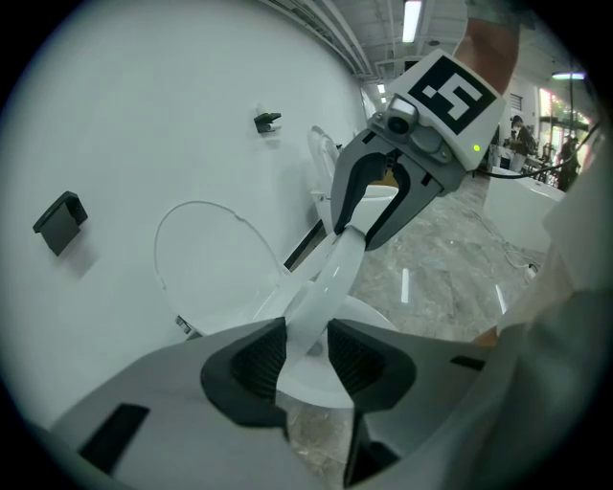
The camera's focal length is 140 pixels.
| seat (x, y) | [330, 278] |
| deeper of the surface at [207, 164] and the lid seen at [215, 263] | surface at [207, 164] |
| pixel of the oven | Oven not found. |
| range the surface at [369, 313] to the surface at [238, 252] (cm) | 46.4 |
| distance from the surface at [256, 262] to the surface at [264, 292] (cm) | 11.5 |
